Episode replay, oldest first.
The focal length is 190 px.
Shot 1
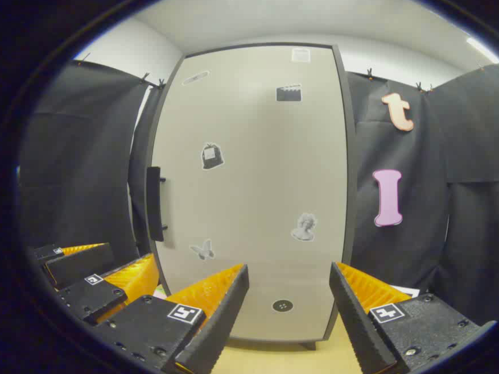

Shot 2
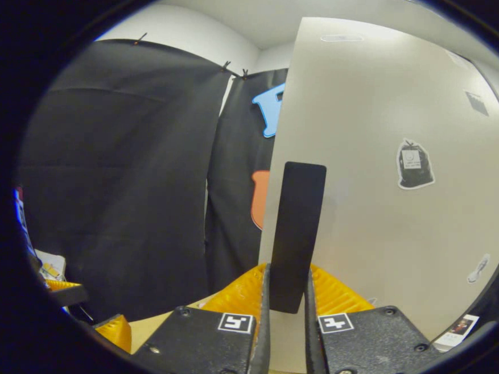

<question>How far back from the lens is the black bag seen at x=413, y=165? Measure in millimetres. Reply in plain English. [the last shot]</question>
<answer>From the lens, the black bag seen at x=413, y=165 is about 118 millimetres away.</answer>
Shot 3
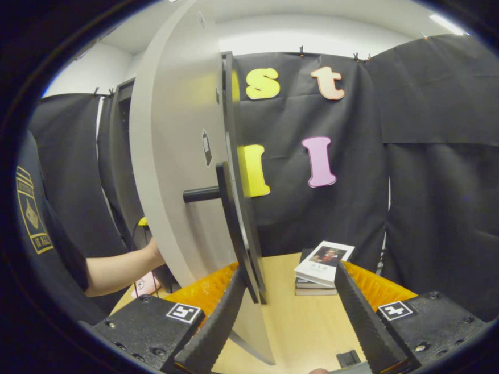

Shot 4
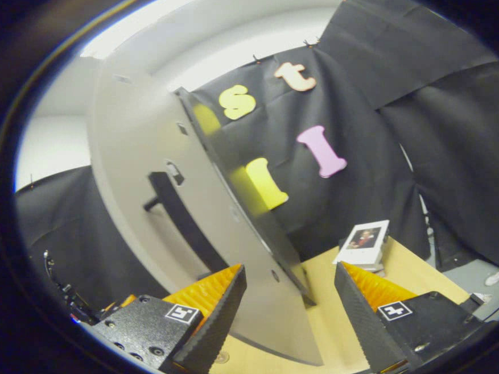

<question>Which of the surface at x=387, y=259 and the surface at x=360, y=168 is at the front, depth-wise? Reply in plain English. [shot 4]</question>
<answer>Looking at the surface at x=387, y=259 and the surface at x=360, y=168, the camera sits closer to the surface at x=387, y=259.</answer>
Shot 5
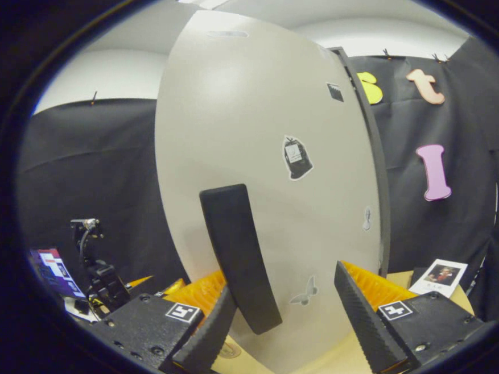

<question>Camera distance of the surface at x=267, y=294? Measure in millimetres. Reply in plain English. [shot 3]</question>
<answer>From where the picture was taken, the surface at x=267, y=294 is about 564 millimetres away.</answer>
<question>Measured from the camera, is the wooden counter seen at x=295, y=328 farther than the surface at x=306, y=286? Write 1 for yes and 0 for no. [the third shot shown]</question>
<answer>0</answer>
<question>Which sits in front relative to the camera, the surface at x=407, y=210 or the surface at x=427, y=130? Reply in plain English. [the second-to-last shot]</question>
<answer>Between the surface at x=407, y=210 and the surface at x=427, y=130, the one more in the foreground is the surface at x=427, y=130.</answer>
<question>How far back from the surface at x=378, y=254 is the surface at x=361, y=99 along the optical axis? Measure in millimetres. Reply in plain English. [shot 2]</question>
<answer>Depth-wise, the surface at x=361, y=99 exceeds the surface at x=378, y=254 by 24 millimetres.</answer>
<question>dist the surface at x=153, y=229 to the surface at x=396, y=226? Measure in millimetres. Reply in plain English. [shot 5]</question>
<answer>The direct distance between the surface at x=153, y=229 and the surface at x=396, y=226 works out to 1147 millimetres.</answer>
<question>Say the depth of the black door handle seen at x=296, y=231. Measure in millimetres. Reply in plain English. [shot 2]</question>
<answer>Relative to the camera, the black door handle seen at x=296, y=231 sits at a depth of 125 millimetres.</answer>
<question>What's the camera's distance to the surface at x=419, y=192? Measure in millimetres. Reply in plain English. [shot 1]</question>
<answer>Seen from the camera, the surface at x=419, y=192 lies at a depth of 548 millimetres.</answer>
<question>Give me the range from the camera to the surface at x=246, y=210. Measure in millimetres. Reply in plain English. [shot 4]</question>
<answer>The distance between the lens and the surface at x=246, y=210 is 434 millimetres.</answer>
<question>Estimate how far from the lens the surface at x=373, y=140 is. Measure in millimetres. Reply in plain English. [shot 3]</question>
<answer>The scene depth at the surface at x=373, y=140 is 809 millimetres.</answer>
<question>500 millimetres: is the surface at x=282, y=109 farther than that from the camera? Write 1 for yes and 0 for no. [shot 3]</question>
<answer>1</answer>
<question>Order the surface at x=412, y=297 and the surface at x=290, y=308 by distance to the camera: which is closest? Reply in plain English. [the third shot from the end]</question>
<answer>Of the surface at x=412, y=297 and the surface at x=290, y=308, the camera is closer to the surface at x=412, y=297.</answer>
